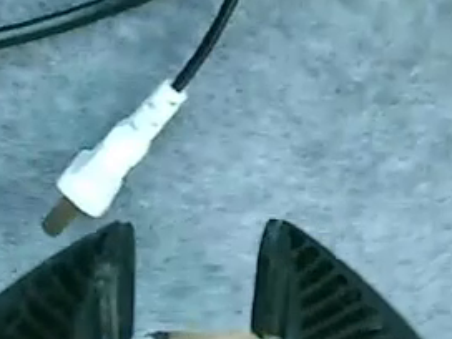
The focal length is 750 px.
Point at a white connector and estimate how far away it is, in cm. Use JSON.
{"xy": [88, 186], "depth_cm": 18.8}
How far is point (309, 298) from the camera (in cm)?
10.8
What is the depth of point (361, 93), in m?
0.202
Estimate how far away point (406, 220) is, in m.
0.221
